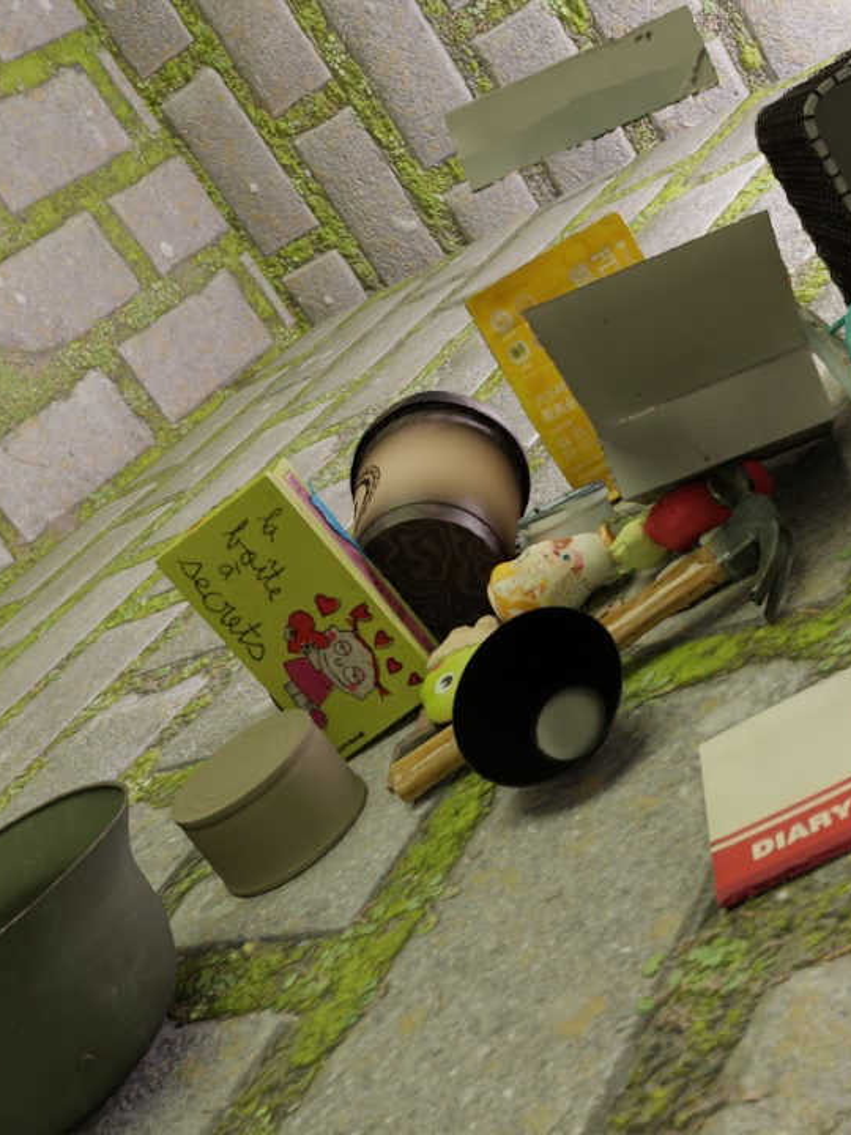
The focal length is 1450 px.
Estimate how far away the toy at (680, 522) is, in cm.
108.9
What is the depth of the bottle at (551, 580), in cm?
114.8
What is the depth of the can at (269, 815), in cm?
108.0
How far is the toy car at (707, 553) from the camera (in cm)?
104.9
